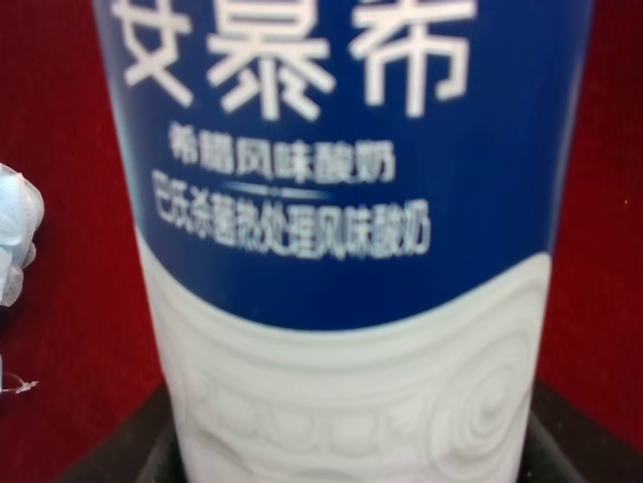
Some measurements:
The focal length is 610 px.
closer one (the surface at (410, 427), the surface at (117, 269))	the surface at (410, 427)
